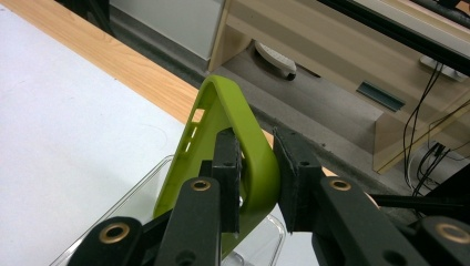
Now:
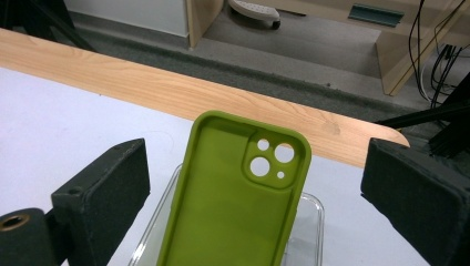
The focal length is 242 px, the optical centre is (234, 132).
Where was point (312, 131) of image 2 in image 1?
hidden
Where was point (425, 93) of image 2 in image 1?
[409, 181]
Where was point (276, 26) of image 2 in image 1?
[291, 78]
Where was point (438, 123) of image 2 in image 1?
[416, 213]
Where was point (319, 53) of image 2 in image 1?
[323, 114]
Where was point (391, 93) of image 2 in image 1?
[379, 171]
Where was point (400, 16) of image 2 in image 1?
[402, 104]
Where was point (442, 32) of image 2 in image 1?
[435, 130]
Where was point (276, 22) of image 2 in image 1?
[292, 75]
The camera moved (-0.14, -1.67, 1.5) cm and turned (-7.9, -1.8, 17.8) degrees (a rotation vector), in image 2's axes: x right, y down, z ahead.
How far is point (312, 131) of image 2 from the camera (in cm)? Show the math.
Same point in image 1: hidden, so can't triangulate
Depth ≈ 31.8 cm
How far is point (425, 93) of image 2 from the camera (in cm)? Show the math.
Same point in image 1: (409, 181)
Lens distortion: small
Without the rotation = (409, 181) rotated by (7.9, 1.8, -17.8) degrees = (422, 90)
Shift in x = 422 - 425 = -3 px, too small to triangulate
Depth ≈ 129.4 cm
